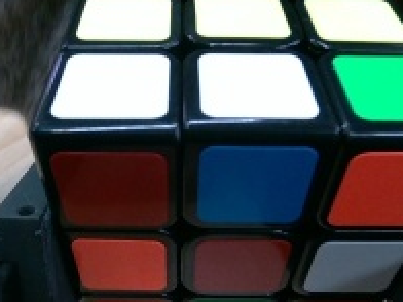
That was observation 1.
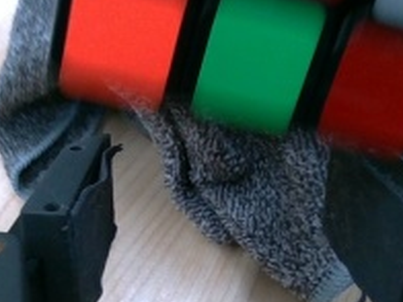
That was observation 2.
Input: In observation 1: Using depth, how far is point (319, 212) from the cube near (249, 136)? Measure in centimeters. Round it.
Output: 2 cm.
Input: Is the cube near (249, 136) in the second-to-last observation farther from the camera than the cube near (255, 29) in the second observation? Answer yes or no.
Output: No.
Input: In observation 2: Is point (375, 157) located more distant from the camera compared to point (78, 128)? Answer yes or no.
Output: No.
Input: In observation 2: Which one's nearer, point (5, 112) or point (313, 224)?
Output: Point (313, 224).
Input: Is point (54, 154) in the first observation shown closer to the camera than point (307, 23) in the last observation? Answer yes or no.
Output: Yes.
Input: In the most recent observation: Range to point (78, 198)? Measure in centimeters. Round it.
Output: 8 cm.
